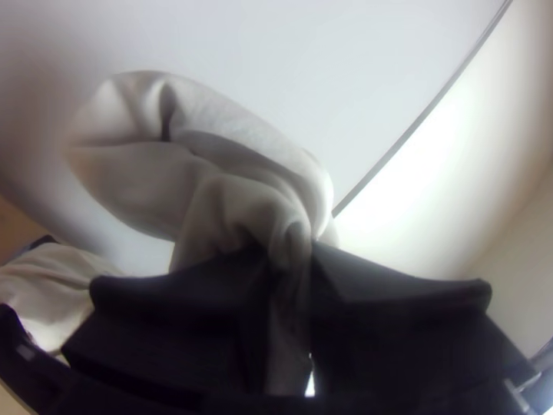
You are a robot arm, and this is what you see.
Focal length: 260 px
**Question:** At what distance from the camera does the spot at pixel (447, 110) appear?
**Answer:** Roughly 52.0 centimetres.

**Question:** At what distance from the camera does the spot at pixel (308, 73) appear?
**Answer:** Roughly 41.3 centimetres.

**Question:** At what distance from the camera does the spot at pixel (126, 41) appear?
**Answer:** Roughly 31.2 centimetres.

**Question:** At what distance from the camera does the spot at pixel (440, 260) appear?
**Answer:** Roughly 91.2 centimetres.

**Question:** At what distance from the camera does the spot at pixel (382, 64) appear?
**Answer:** Roughly 42.5 centimetres.

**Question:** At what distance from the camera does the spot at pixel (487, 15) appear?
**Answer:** Roughly 37.2 centimetres.

